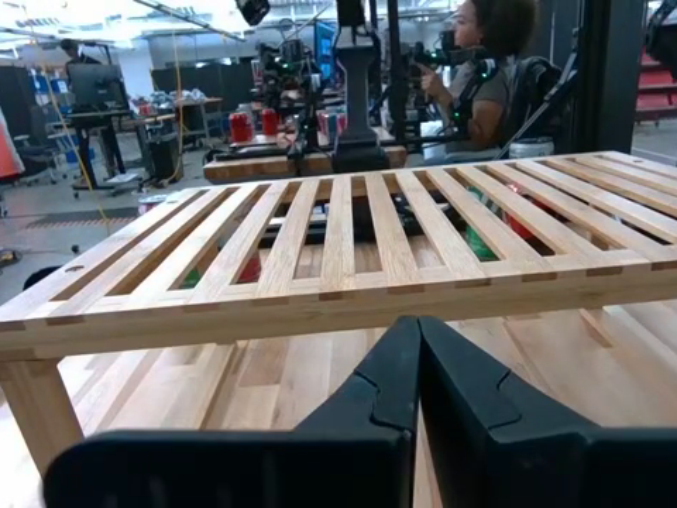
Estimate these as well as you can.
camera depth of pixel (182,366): 46.8 cm
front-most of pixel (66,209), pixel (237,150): pixel (237,150)
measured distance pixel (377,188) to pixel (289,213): 8.3 cm
